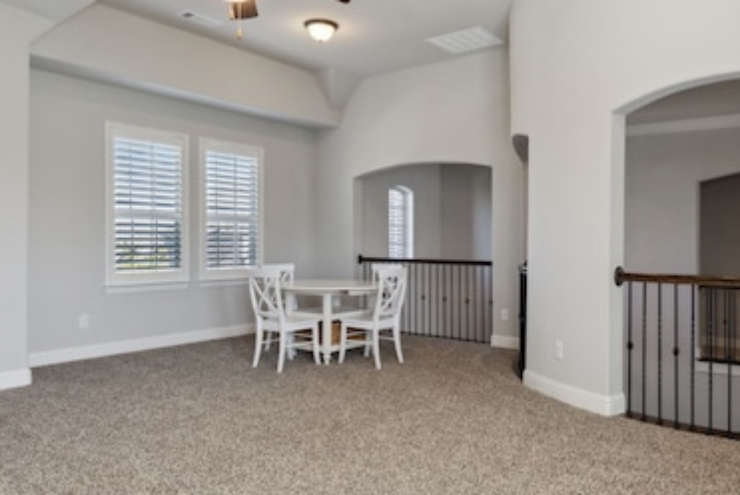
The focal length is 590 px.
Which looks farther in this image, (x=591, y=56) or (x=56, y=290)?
(x=56, y=290)

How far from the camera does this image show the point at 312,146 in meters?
8.12

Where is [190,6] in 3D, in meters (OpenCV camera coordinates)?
(-1.59, -2.17, 5.51)

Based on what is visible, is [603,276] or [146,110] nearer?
[603,276]

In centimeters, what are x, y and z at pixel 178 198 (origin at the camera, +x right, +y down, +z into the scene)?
(-206, -53, 665)

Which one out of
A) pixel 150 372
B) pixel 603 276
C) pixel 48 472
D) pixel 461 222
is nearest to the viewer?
pixel 48 472

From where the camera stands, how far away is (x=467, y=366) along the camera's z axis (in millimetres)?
5458

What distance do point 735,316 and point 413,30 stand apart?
5.24 meters

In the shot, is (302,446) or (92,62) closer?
(302,446)

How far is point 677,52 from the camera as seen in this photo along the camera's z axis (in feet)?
11.4

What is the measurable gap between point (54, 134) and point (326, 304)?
3.00 metres

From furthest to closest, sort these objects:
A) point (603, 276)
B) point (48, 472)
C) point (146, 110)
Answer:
point (146, 110)
point (603, 276)
point (48, 472)

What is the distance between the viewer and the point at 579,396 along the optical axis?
4024 millimetres

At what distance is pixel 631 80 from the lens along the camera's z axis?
12.1 feet

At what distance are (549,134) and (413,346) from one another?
3.02m

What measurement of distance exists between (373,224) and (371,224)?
0.07 meters

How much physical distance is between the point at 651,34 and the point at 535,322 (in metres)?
2.20

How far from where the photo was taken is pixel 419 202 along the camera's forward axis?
10.3m

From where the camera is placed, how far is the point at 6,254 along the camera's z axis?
4904 millimetres

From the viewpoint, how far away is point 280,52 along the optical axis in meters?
6.77

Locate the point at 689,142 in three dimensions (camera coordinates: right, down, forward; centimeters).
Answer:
(355, -116, 629)

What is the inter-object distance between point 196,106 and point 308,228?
2163mm

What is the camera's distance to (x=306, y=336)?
663 centimetres
